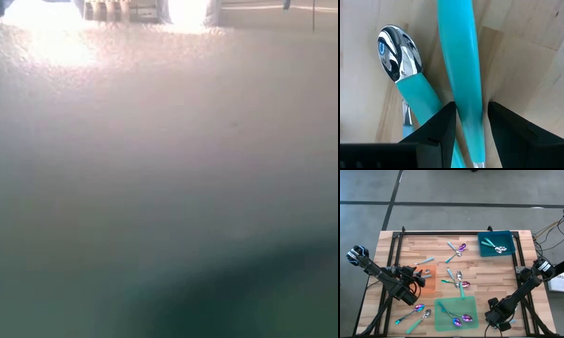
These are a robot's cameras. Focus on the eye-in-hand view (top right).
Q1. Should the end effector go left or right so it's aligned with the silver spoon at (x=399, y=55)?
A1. left

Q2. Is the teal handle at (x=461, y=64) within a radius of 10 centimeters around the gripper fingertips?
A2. yes

